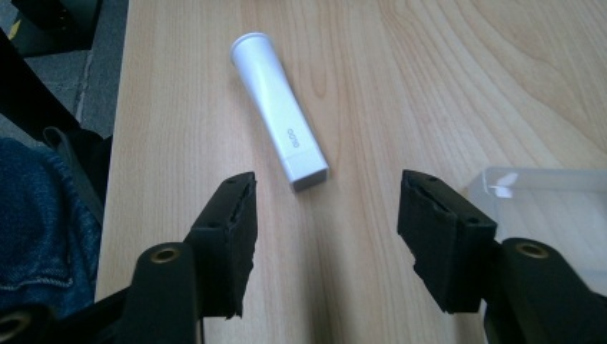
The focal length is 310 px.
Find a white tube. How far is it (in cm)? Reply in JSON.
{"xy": [282, 109], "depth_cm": 15.4}
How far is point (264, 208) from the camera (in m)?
0.158
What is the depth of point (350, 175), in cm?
16.0
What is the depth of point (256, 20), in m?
0.209
